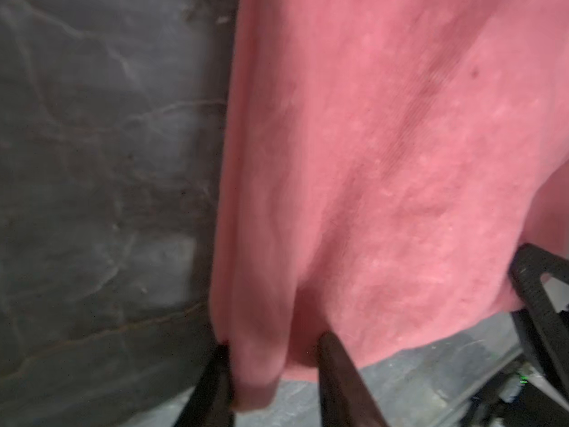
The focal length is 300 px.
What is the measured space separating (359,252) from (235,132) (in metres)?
0.052

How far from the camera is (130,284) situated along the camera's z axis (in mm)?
72

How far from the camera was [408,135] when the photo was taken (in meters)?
0.078

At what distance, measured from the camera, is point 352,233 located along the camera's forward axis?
0.090m

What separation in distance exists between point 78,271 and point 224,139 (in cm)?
4.0

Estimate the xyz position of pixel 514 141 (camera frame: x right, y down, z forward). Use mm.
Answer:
(71, -21, 93)

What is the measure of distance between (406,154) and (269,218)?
4.0cm

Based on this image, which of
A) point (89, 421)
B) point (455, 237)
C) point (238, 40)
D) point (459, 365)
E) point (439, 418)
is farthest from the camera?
point (439, 418)

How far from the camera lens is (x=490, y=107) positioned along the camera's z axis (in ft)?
0.272

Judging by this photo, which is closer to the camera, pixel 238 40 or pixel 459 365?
pixel 238 40

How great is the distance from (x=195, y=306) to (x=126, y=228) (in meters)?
0.030

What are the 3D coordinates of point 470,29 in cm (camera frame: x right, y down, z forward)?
(4.4, -4.1, 6.9)

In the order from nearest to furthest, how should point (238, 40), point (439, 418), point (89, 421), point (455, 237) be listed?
point (238, 40) → point (89, 421) → point (455, 237) → point (439, 418)

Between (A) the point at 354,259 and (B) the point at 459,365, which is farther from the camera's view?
(B) the point at 459,365

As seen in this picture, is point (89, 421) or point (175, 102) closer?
point (175, 102)

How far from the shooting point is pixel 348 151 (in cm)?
7.6

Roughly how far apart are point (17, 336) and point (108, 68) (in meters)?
0.053

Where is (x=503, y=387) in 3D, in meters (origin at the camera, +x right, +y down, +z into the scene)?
(0.260, 0.191, 0.388)

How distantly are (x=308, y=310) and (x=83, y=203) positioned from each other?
0.067 m

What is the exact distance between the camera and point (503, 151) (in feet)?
0.307

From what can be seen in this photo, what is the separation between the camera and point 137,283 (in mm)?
73

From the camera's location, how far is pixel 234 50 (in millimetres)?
61

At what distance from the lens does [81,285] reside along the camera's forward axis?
0.065 meters
